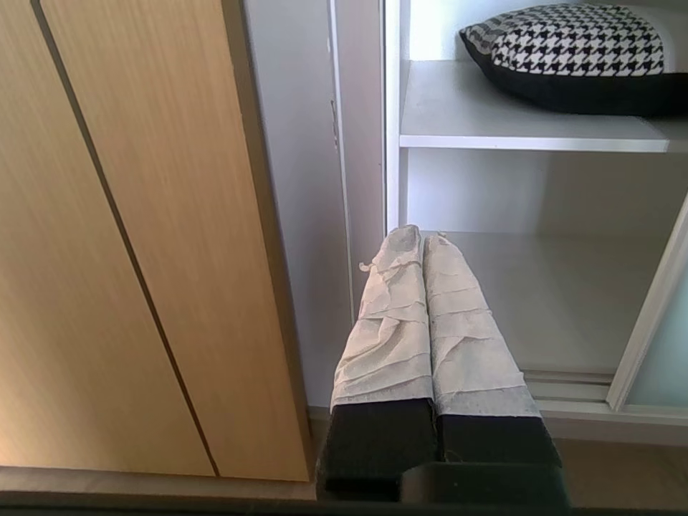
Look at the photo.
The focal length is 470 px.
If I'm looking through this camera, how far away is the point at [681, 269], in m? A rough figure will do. around 0.63 meters
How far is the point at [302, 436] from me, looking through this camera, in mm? around 724 millimeters
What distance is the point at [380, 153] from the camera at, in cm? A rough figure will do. around 57 centimeters
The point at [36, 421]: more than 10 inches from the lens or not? yes
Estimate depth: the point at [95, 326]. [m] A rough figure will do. around 0.61 meters
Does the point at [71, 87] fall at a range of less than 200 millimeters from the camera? no
